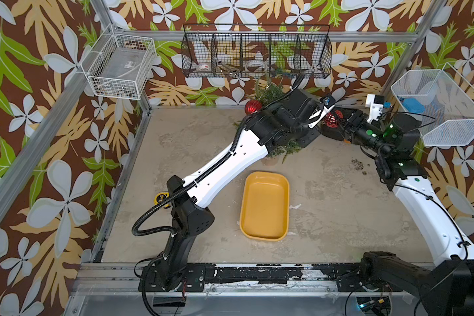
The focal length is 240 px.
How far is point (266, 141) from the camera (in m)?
0.484
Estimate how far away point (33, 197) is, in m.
0.602
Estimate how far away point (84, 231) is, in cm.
79.8
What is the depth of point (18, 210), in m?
0.562
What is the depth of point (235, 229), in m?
0.860
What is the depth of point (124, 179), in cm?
102.6
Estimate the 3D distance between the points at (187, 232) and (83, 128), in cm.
55.4
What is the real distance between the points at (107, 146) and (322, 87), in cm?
97.5
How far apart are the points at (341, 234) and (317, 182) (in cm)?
20.4
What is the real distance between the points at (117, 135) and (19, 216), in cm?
46.9
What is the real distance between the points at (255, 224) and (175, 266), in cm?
31.8
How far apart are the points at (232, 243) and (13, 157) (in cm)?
64.1
